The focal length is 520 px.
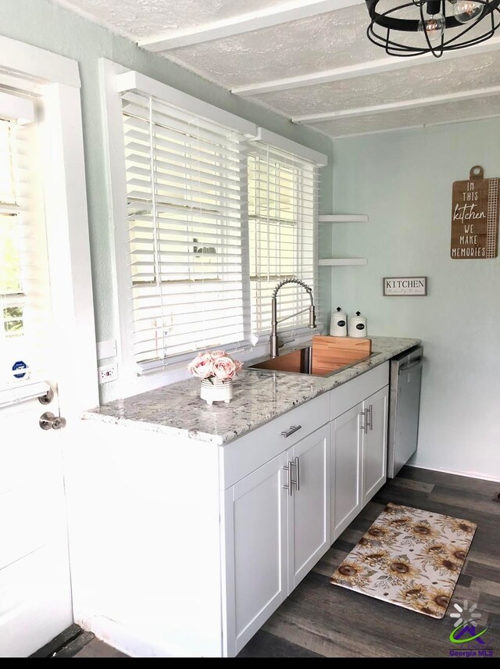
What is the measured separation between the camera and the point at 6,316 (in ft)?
5.79

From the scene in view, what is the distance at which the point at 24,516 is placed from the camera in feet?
6.12

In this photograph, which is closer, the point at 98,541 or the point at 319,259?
the point at 98,541

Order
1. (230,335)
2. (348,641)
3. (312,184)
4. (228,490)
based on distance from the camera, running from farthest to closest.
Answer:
(312,184)
(230,335)
(348,641)
(228,490)

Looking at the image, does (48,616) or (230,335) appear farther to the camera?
(230,335)

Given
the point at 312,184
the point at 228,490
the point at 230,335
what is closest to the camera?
the point at 228,490

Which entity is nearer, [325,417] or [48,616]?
[48,616]

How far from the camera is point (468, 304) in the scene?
350 centimetres

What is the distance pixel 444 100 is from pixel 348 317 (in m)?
1.61

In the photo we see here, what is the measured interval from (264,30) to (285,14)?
0.18 metres

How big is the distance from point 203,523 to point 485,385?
251cm

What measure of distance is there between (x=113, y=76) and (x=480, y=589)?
2695 millimetres

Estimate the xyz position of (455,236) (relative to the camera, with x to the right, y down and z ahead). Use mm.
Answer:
(1387, -661, 3486)

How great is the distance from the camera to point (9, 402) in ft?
5.81

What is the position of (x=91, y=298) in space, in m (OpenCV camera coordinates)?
(-0.60, -0.13, 1.96)

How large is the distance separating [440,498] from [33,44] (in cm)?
318

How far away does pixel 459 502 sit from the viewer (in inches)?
127

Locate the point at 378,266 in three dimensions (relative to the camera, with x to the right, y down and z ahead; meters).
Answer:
(0.95, -0.50, 3.80)

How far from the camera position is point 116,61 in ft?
6.73

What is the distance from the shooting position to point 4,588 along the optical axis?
180cm

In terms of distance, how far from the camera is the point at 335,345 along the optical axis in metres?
3.32

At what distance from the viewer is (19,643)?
1857 millimetres

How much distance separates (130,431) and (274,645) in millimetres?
1025
